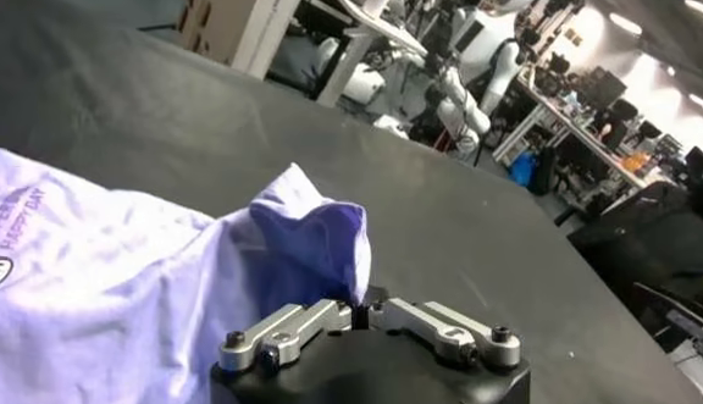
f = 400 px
Please report the distance between the lens and the spot at (76, 14). Roughly is fine.
~41 centimeters.
Need the farther of the spot at (178, 176) and the spot at (488, 214) from the camera.
The spot at (488, 214).
Can you measure the spot at (178, 176) to the spot at (454, 84)? Roughly is fine.
~160 centimeters.
For this image, determine the depth of the spot at (659, 247). Roughly is fine.
~165 centimeters.
Range to the spot at (11, 230)? Roughly is fine.
~20 centimeters.
